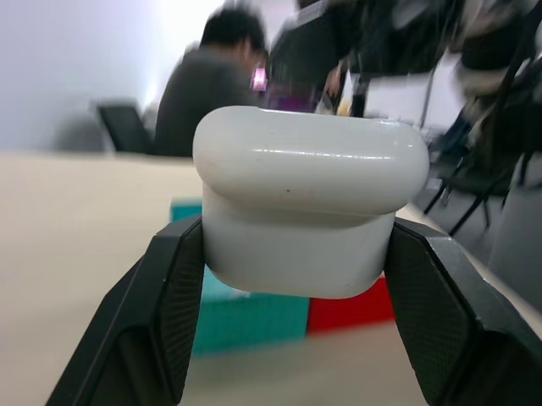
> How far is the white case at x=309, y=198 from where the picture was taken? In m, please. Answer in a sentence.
The white case at x=309, y=198 appears at a camera distance of 0.074 m.
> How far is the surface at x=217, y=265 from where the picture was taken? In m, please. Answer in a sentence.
The surface at x=217, y=265 appears at a camera distance of 0.092 m.
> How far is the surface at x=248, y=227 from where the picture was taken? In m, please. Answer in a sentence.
The surface at x=248, y=227 appears at a camera distance of 0.083 m.
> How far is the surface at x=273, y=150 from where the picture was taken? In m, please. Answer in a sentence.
The surface at x=273, y=150 appears at a camera distance of 0.073 m.
